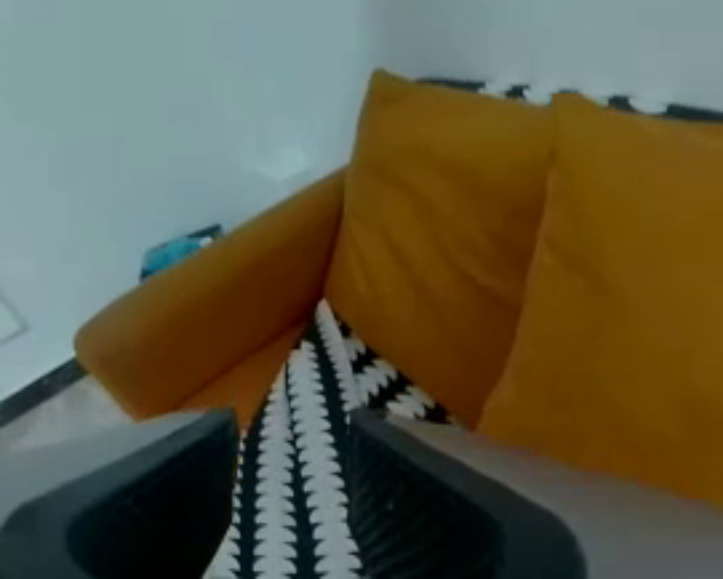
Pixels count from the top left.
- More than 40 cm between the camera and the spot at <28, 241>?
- Yep
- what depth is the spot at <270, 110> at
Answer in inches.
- 39 in
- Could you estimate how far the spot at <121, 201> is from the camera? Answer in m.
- 1.00 m
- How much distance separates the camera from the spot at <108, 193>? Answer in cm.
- 97 cm
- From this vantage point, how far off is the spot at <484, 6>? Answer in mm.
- 508 mm
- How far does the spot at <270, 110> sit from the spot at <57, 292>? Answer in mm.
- 845 mm
